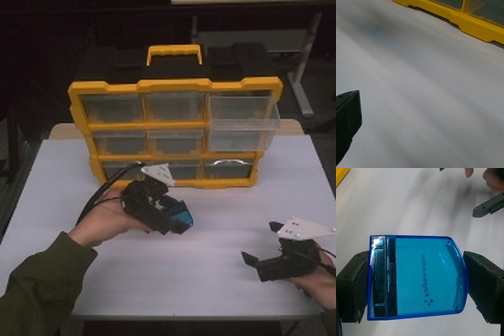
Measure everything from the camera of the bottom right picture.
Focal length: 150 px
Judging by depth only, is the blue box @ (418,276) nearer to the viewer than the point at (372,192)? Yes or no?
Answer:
Yes
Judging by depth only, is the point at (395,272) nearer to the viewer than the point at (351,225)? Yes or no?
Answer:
Yes
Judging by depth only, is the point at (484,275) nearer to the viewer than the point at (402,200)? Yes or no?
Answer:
Yes
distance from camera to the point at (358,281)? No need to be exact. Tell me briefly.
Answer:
7 cm from the camera.
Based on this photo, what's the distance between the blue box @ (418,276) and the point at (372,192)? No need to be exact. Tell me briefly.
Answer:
approx 23 cm
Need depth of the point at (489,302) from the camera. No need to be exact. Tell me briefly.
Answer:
Estimated at 7 cm.
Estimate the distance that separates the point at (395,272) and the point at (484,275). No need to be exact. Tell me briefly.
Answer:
About 4 cm apart.
